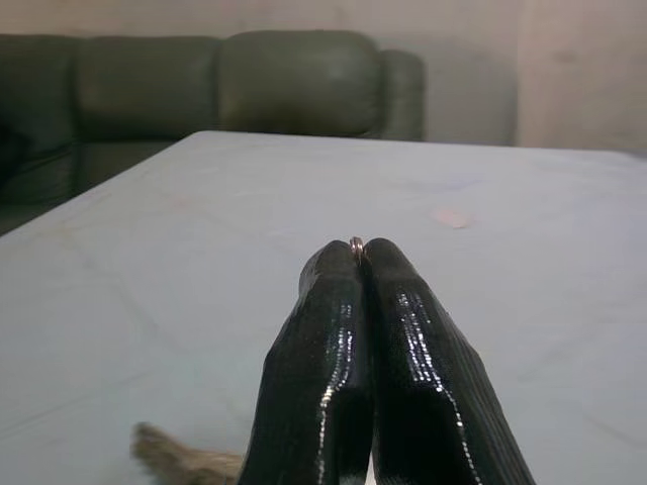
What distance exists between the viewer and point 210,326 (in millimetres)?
229

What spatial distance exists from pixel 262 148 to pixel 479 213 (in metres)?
0.51

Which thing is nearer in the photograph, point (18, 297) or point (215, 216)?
point (18, 297)

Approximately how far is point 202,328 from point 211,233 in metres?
0.14

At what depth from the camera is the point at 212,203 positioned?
0.42m

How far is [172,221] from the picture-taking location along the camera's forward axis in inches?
14.64

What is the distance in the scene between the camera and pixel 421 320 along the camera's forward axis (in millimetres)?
65

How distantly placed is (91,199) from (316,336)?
438 mm

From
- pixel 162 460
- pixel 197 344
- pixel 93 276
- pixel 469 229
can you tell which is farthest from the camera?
pixel 469 229

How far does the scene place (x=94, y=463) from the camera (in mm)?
149

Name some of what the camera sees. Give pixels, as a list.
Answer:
- small metal ring [357,243]

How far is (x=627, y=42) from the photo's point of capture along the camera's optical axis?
0.95 meters

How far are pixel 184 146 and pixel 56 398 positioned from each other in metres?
0.67

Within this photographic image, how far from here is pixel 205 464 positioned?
0.470ft

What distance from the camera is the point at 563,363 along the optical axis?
0.20m

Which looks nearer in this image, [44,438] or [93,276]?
[44,438]

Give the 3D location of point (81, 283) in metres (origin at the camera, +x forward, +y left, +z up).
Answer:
(0.270, 0.158, -0.031)

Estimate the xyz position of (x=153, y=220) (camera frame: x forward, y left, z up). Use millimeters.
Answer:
(374, 154, 14)
